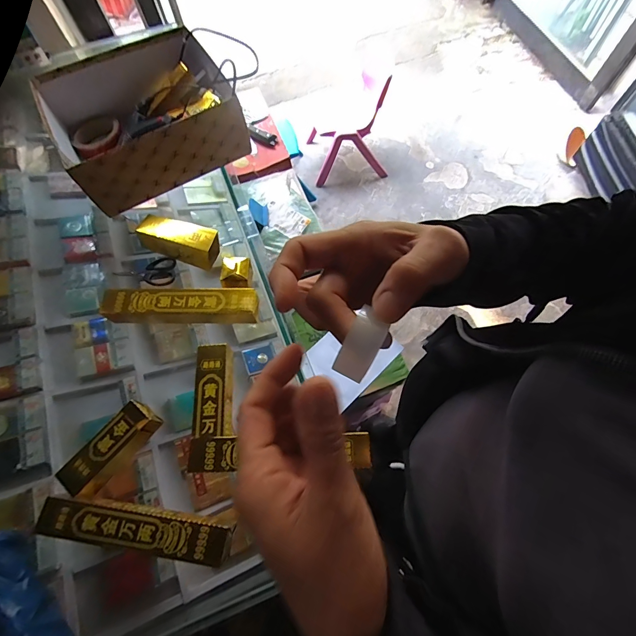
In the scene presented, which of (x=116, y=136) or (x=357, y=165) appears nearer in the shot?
(x=116, y=136)

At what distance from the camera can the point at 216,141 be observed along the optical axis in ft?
2.082

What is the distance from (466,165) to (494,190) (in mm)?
205

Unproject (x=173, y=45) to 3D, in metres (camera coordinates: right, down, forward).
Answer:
(-0.270, -0.508, 0.659)

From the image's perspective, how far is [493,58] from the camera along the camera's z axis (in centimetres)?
199.8

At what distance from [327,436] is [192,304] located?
1.410 feet

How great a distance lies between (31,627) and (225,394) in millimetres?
308

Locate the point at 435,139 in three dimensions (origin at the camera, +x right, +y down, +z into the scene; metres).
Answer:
(0.617, -0.940, 1.843)

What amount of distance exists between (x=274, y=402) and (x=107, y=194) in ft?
1.898

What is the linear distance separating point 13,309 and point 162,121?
42.7 centimetres

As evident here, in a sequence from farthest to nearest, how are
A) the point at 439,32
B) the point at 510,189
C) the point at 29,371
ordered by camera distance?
the point at 439,32 → the point at 510,189 → the point at 29,371

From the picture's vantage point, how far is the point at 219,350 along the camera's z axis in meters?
0.508

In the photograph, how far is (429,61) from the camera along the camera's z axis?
6.839ft

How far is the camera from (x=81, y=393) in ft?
2.007

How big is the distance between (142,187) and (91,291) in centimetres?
23.2

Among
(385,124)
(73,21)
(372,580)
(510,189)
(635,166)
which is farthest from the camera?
(385,124)

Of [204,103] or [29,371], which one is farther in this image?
[204,103]

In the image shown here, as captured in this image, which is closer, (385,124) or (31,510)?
(31,510)

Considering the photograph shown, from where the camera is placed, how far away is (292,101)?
6.806ft

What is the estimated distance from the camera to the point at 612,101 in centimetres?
170.2

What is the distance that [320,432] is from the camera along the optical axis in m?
0.157

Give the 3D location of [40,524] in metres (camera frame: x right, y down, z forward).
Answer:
(-0.331, 0.247, 0.426)

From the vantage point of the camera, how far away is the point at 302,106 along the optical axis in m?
2.008
